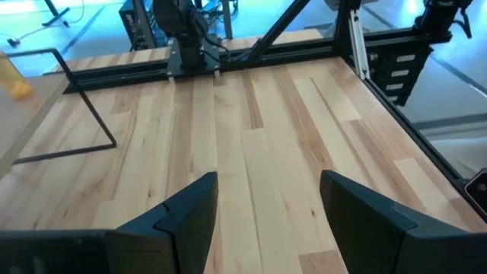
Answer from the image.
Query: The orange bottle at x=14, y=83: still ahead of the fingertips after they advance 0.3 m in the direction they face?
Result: no
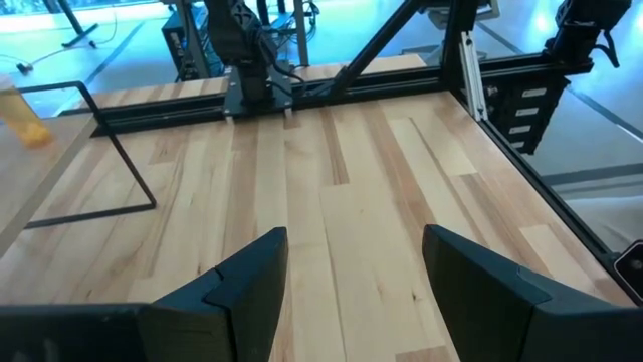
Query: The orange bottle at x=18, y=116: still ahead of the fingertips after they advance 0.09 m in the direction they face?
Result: yes
